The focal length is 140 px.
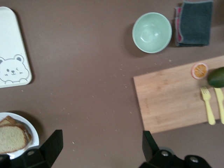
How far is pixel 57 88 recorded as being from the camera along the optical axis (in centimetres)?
52.0

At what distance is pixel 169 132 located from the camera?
21.50 inches

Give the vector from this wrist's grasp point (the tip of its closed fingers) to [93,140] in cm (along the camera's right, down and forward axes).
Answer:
(-6.9, 17.2, 39.8)

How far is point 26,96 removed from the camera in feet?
1.73

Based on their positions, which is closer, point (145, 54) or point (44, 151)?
point (44, 151)

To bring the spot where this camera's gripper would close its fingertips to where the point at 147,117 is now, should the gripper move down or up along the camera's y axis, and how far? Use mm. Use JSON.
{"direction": "down", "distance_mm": 69}

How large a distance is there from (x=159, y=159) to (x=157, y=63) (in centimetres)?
43.5

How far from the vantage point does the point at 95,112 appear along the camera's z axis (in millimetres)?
536

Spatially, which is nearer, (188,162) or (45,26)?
(188,162)

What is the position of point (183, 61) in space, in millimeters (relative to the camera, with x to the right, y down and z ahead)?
(258, -83, 488)

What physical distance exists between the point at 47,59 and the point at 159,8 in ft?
1.42

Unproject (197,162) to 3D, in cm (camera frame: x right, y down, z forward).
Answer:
(5.8, 5.3, 9.2)

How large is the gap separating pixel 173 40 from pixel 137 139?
405 mm

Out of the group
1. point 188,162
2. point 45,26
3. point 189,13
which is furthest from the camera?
point 45,26

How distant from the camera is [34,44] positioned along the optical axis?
0.49 metres

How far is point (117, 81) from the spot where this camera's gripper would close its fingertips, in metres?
0.35

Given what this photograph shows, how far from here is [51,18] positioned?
46.8cm

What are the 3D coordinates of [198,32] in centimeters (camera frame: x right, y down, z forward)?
(28.7, -17.5, 44.7)

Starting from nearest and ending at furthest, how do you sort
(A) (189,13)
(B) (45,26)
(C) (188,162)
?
(C) (188,162) → (A) (189,13) → (B) (45,26)

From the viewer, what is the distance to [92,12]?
0.46 metres

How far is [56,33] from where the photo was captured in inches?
18.85

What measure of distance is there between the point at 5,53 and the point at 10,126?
0.27 metres

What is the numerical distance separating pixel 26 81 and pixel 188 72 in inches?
23.68

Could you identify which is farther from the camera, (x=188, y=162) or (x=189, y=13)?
(x=189, y=13)

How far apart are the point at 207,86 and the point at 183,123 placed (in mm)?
166

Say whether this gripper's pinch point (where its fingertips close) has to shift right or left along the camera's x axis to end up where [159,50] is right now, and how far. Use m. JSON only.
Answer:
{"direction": "right", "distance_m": 0.161}

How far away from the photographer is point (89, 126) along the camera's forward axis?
0.55 m
